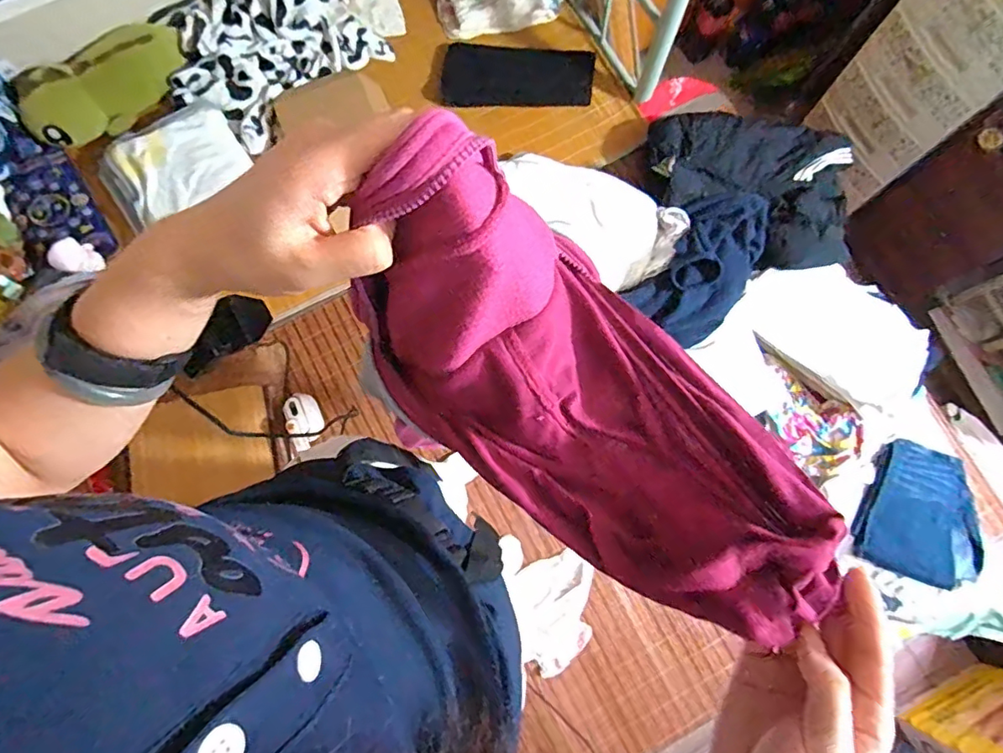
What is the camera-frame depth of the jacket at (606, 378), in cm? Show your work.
Opposite edges: (360, 183), (793, 638)
Physical size parallel to the image plane ≈ 35.0 cm
Size in the image = √((793 - 360)² + (638 - 183)²) = 628 px
Focal length ≈ 540 px
Depth = focal length × physical size / size in the image = 540 × 35.0 / 628 = 30.1 cm
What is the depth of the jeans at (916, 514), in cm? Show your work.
Opposite edges: (855, 514), (983, 562)
Physical size parallel to the image plane ≈ 31.4 cm
Size in the image = √((983 - 855)² + (562 - 514)²) = 137 px
Depth = focal length × physical size / size in the image = 540 × 31.4 / 137 = 123.8 cm
